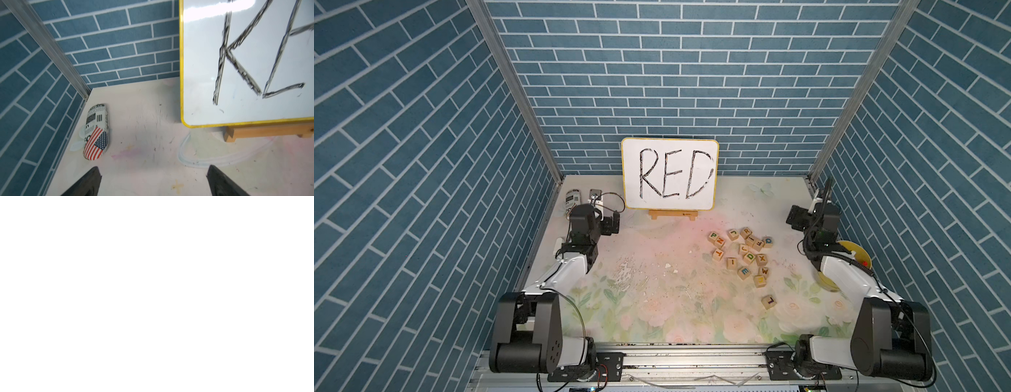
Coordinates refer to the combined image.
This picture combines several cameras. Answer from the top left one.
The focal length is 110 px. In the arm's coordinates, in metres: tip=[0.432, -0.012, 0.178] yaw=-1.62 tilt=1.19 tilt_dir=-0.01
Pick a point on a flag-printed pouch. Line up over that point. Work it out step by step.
Flag-printed pouch: at (96, 132)
Where the gripper would land: (162, 190)
Gap right in the picture ≈ -0.157 m
Gap up in the picture ≈ 0.109 m
Picture right, in the arm's axes = (cos(yaw), sin(yaw)) = (cos(-1.62), sin(-1.62)) = (-0.049, -0.999)
Picture up, in the arm's axes = (-sin(yaw), cos(yaw)) = (0.999, -0.049)
Move = gap right * picture right + gap up * picture up = -0.157 * (-0.049, -0.999) + 0.109 * (0.999, -0.049) = (0.117, 0.152) m
New position = tip + move = (0.432, -0.012) + (0.117, 0.152) = (0.549, 0.140) m
Distance to move = sqrt(0.117^2 + 0.152^2) = 0.192 m
Already lined up (within 0.02 m)? 0.192 >= 0.02, so no
